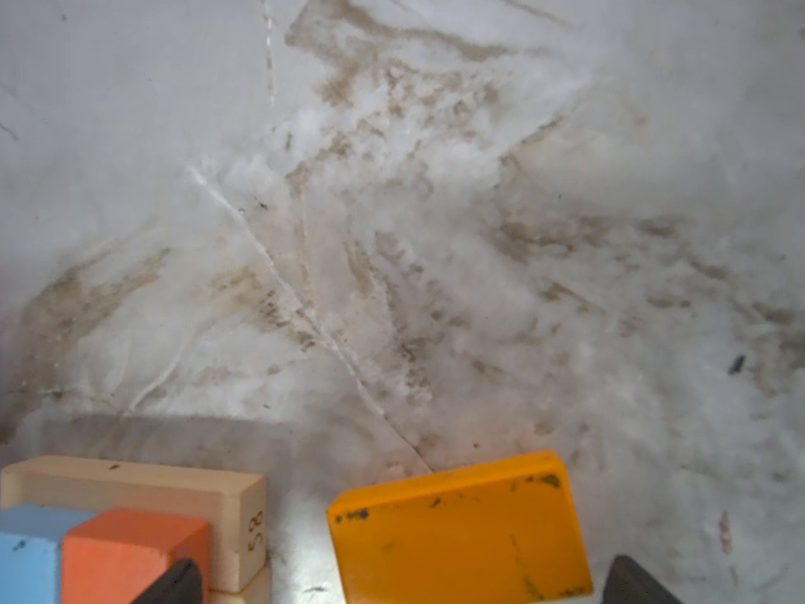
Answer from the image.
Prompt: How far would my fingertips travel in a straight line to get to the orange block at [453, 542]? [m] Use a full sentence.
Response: The distance from the fingertips to the orange block at [453, 542] is 0.015 m.

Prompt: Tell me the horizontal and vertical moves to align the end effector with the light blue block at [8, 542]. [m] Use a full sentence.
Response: To face the light blue block at [8, 542] head-on, the hand should translate 0.092 m to the left and 0.002 m up.

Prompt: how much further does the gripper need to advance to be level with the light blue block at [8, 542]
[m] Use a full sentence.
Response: Along the gripper's pointing direction, the light blue block at [8, 542] lies ahead of the fingertips by 0.008 m.

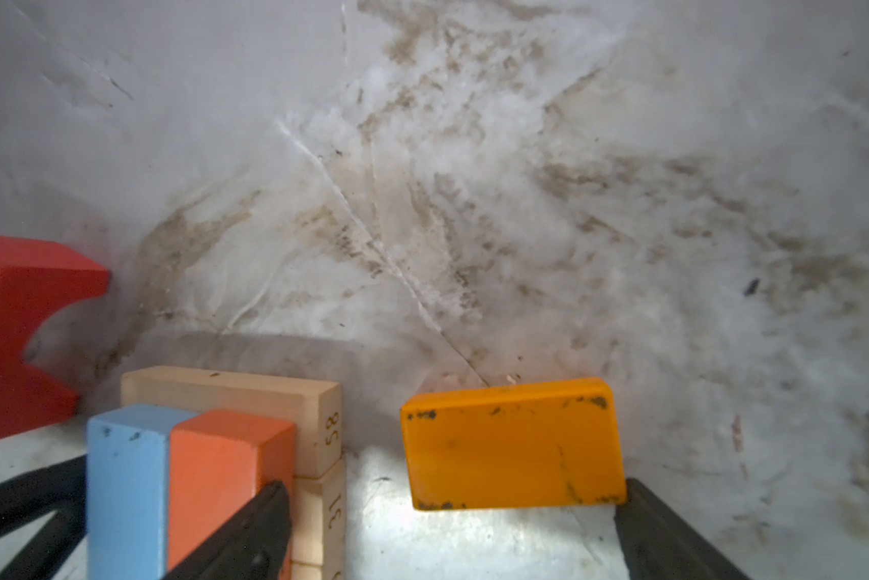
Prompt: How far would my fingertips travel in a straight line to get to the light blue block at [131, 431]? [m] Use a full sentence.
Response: The distance from the fingertips to the light blue block at [131, 431] is 0.093 m.

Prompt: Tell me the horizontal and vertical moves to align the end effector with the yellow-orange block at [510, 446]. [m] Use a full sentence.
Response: To face the yellow-orange block at [510, 446] head-on, the hand should translate 0.016 m to the right and 0.016 m up.

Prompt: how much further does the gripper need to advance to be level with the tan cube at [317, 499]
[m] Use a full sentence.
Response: Along the gripper's pointing direction, the tan cube at [317, 499] lies ahead of the fingertips by 0.007 m.

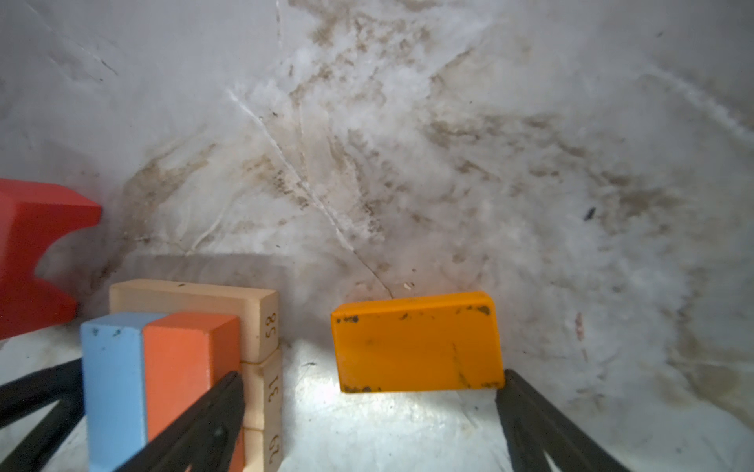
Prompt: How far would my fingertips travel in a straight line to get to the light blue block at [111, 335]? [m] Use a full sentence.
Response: The distance from the fingertips to the light blue block at [111, 335] is 0.098 m.

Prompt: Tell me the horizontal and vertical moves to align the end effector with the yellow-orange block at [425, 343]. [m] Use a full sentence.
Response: To face the yellow-orange block at [425, 343] head-on, the hand should translate 0.020 m to the right and 0.015 m up.

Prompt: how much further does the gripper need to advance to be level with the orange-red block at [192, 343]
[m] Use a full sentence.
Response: Along the gripper's pointing direction, the orange-red block at [192, 343] lies ahead of the fingertips by 0.006 m.

